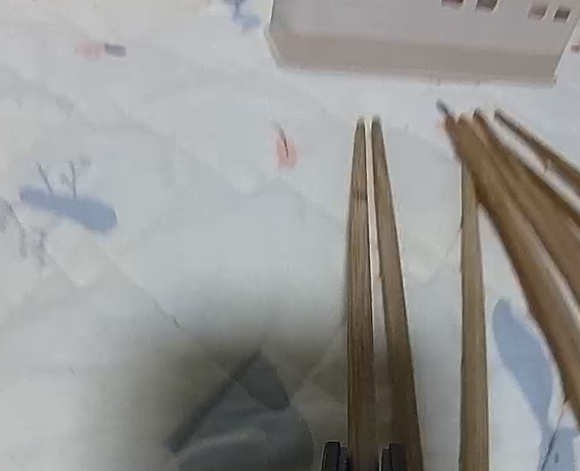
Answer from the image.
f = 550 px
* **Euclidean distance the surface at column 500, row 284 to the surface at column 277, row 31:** 19.4 cm.
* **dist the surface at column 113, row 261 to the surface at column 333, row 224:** 8.3 cm.
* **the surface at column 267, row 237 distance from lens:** 20.2 cm.
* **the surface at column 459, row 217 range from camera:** 22.1 cm.
